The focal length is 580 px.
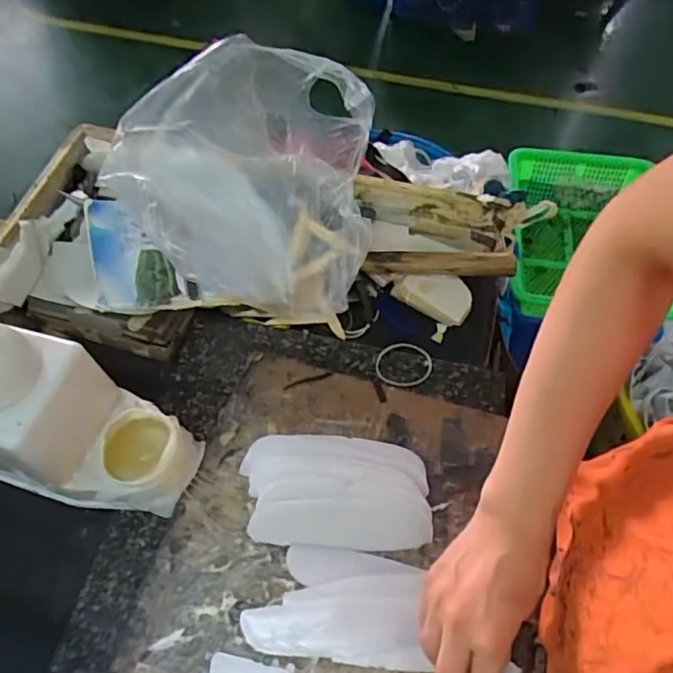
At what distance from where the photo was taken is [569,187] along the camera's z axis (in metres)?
1.167

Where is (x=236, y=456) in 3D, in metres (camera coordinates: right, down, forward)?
(-0.095, 0.114, 0.552)

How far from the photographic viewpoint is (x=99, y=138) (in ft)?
2.268

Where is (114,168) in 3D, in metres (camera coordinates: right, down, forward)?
(-0.215, -0.162, 0.564)

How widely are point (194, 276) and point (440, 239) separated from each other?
0.314 m

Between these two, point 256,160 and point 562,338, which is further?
point 256,160

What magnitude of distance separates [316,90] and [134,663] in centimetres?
55.5

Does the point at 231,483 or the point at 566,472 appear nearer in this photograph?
the point at 566,472

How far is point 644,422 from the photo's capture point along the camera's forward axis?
1.098m

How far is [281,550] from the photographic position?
503 millimetres

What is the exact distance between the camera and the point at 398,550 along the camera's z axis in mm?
508

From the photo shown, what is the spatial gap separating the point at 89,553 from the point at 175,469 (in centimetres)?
11.3

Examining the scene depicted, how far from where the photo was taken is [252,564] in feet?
1.633

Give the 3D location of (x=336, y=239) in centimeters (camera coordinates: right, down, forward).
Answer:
(0.0, -10.8, 65.0)

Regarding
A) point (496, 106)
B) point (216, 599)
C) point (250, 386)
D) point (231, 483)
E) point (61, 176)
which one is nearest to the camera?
point (216, 599)

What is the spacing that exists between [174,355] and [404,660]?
0.368 metres

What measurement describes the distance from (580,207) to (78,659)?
45.06 inches

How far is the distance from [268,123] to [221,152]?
0.227ft

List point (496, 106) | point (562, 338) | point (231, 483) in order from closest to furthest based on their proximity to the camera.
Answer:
1. point (562, 338)
2. point (231, 483)
3. point (496, 106)

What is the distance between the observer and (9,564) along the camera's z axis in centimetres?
54.5

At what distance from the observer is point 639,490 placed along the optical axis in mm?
387

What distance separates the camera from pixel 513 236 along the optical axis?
0.915 meters
